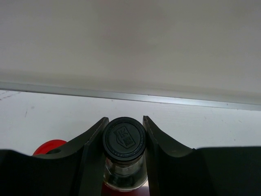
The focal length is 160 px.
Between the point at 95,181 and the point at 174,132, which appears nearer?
the point at 95,181

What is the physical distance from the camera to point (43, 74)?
17.26 inches

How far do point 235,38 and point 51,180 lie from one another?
0.334 m

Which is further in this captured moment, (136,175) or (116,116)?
(116,116)

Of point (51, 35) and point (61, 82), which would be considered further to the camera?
point (61, 82)

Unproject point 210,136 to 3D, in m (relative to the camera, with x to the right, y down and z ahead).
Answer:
(0.194, 0.092, 0.392)

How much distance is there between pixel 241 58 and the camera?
1.028 feet

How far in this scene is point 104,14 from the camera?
0.866 feet

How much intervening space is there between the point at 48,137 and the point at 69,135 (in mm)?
52

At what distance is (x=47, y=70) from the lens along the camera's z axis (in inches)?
16.60

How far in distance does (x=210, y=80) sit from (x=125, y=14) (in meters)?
0.262

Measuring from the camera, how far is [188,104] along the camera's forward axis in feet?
1.442

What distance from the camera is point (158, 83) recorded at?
0.426m

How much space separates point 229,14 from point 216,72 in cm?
14.6

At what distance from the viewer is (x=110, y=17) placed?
0.875 ft

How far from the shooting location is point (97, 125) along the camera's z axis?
0.388 ft

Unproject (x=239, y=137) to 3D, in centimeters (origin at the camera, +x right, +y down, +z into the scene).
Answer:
(26.8, 9.4, 39.2)
